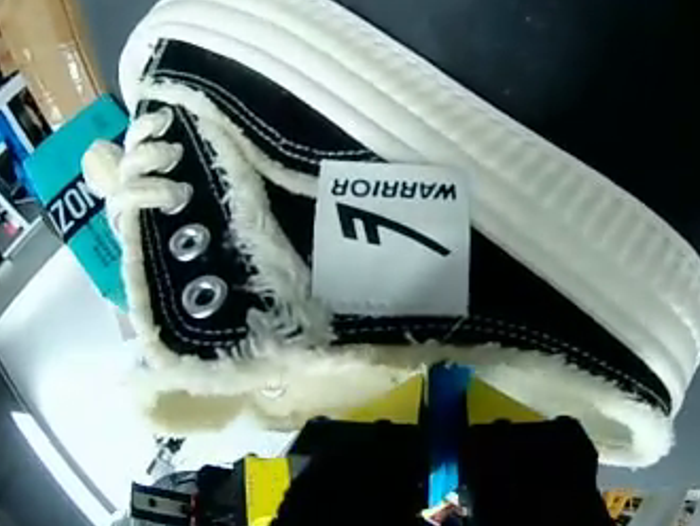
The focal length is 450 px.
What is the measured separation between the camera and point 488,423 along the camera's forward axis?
8.1cm

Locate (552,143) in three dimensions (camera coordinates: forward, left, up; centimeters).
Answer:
(10.5, -5.3, 3.1)

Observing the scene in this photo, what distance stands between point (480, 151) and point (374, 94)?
0.03 metres

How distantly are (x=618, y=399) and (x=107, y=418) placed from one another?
3.32 meters

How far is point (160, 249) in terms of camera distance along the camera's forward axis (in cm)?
11.1

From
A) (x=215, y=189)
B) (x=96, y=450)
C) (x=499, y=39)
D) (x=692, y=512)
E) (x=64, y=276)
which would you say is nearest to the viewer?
(x=499, y=39)

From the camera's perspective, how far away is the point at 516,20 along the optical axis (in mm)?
86

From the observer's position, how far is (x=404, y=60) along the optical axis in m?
0.11

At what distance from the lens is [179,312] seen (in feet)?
0.33

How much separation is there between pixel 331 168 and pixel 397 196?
1.8 cm

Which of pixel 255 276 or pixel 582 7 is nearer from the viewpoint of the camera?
pixel 582 7

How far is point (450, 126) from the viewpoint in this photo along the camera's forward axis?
4.25 inches

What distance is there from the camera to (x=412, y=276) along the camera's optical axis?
100 mm

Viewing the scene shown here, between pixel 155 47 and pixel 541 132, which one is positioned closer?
pixel 541 132

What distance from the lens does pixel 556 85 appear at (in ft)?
0.30

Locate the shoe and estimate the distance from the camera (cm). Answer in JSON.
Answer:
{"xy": [368, 236], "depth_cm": 10.3}

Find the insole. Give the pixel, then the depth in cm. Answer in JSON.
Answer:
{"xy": [448, 408], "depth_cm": 9.4}

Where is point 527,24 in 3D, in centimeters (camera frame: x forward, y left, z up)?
(8.5, -3.9, 5.4)

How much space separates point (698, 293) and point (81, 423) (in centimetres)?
339.2
